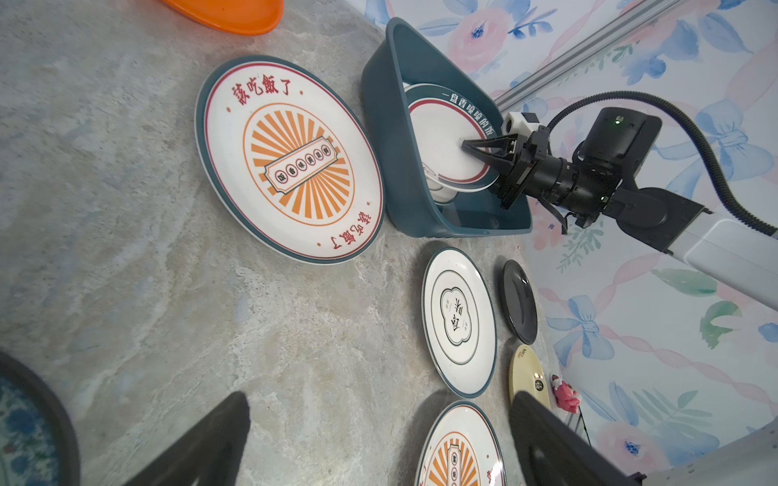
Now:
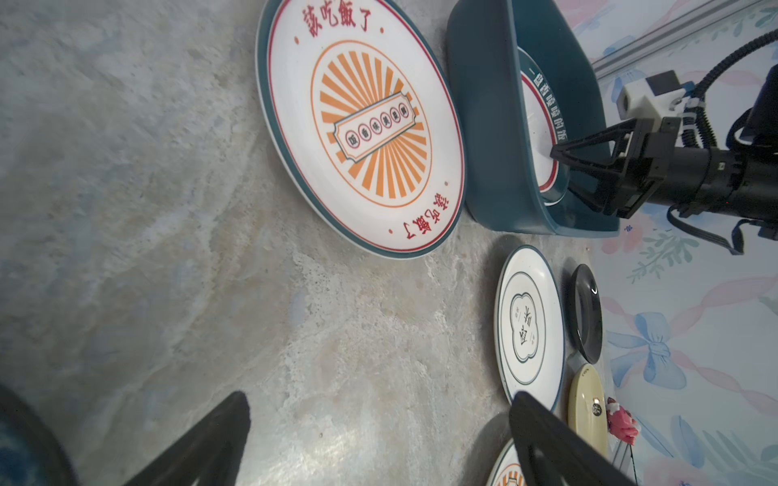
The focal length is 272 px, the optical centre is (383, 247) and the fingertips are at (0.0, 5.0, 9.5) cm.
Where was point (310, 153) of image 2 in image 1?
[244, 190]
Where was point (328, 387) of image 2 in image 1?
[272, 370]
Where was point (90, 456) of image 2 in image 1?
[78, 423]
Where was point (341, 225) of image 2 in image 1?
[274, 242]
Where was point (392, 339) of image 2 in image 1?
[328, 331]
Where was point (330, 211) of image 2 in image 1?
[263, 232]
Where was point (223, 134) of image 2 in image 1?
[172, 183]
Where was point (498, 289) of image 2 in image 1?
[423, 285]
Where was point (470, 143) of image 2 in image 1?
[385, 170]
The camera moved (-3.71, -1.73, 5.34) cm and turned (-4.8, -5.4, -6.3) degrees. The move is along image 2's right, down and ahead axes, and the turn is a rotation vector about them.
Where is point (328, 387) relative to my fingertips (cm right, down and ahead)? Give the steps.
In image 1: (272, 370)
Lens distortion: small
Corrected for the turn = (272, 370) rotated by (4.8, 5.4, 6.3) degrees = (293, 329)
Parallax in y = 329 − 387 = -58 px
Pixels from centre = 329 − 247 = 82 px
Depth = (focal length × move down − pixels from centre × move ahead) / parallax = (272 × (-1.73) − 82 × 5.34) / (-58) = (-470.56 − 437.88) / (-58) = -908.44 / (-58) = 15.7 cm
Right of the camera ≈ -3.1 cm
Down from the camera ≈ 7.5 cm
Offset = (right, down, depth) − fingertips = (-3.1, 7.5, 15.7) − (0.0, 5.0, 9.5) = (-3.1, 2.5, 6.2) cm
Would the fingertips close on that exact spot? no
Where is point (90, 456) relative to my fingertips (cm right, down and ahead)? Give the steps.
In image 1: (78, 423)
Lens distortion: small
Corrected for the turn = (78, 423) rotated by (4.8, 5.4, 6.3) degrees = (128, 350)
Parallax in y = 350 − 456 = -106 px
Pixels from centre = 350 − 247 = 103 px
Depth = (focal length × move down − pixels from centre × move ahead) / parallax = (272 × (-1.73) − 103 × 5.34) / (-106) = (-470.56 − 550.02) / (-106) = -1020.58 / (-106) = 9.6 cm
Right of the camera ≈ -10.4 cm
Down from the camera ≈ 6.9 cm
Offset = (right, down, depth) − fingertips = (-10.4, 6.9, 9.6) − (0.0, 5.0, 9.5) = (-10.4, 1.9, 0.1) cm
Would the fingertips close on that exact spot? no
